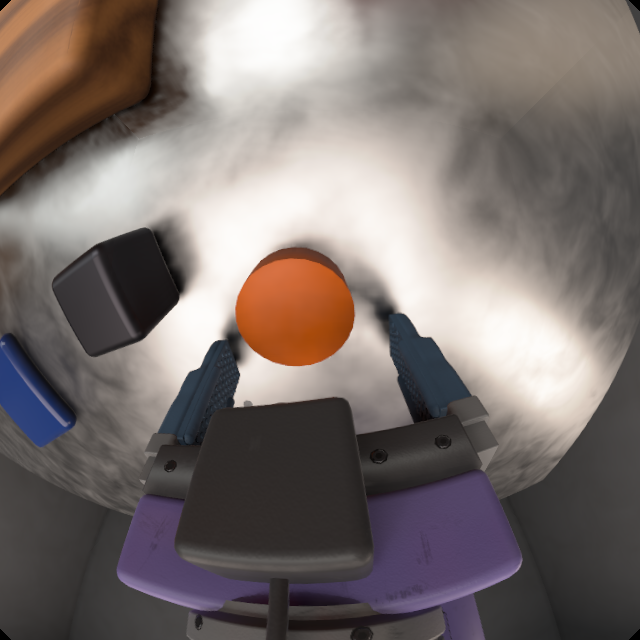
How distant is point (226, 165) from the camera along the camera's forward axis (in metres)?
0.11

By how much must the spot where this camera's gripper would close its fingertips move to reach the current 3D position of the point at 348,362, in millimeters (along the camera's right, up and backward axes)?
(24, -11, -13)

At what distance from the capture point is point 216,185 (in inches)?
4.64

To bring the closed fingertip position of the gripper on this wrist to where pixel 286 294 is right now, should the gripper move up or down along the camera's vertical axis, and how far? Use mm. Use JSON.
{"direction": "up", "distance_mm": 27}

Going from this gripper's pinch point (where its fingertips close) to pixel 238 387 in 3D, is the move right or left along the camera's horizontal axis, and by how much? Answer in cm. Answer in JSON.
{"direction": "left", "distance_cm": 5.1}

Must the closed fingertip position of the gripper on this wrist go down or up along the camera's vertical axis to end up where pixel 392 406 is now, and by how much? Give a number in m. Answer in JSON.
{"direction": "down", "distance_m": 0.050}

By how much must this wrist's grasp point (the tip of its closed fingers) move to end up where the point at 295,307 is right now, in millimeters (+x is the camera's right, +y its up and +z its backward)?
(-4, 21, 43)

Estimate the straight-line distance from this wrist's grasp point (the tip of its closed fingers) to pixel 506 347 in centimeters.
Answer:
15.2

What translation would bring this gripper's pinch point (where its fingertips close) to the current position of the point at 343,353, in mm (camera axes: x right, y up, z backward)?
(21, -5, -10)

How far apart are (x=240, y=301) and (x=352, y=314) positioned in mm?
51

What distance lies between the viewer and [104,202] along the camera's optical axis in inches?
4.46

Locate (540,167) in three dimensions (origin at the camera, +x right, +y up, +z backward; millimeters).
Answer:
(142, 98, -111)

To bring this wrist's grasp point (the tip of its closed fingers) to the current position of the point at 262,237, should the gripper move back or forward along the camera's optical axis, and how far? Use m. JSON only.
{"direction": "back", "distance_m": 0.025}

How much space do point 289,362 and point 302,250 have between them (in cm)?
5.5

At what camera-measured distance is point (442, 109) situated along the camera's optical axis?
101 mm

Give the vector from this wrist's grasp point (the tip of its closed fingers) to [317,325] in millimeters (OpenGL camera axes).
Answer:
(5, 14, 39)

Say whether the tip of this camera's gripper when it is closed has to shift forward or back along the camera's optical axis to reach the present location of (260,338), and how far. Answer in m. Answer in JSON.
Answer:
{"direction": "back", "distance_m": 0.037}

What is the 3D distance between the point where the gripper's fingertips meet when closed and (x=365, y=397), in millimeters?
62

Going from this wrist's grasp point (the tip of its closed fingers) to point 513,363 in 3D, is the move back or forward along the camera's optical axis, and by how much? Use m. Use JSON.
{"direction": "forward", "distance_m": 0.024}

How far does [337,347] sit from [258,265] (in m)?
0.06
